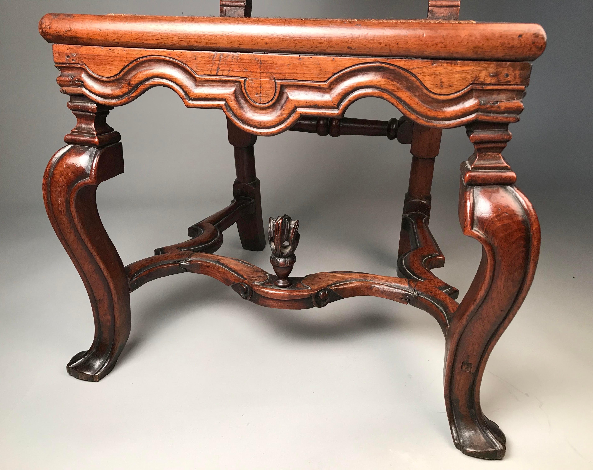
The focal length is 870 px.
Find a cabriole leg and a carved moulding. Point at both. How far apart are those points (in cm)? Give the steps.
Cabriole leg: pixel (489, 285), depth ≈ 91.9 cm
Carved moulding: pixel (308, 92), depth ≈ 90.8 cm
Offset across the image ≈ 27.8 cm
Depth offset = 91.9 − 90.8 = 1.1 cm
Total distance = √(offset across the image² + depth offset²) = √(27.8² + 1.1²) = 27.8 cm
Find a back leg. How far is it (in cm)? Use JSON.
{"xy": [246, 188], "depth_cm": 142.6}
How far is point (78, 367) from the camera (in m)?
1.10
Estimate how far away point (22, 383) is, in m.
1.08
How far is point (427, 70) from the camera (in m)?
0.88
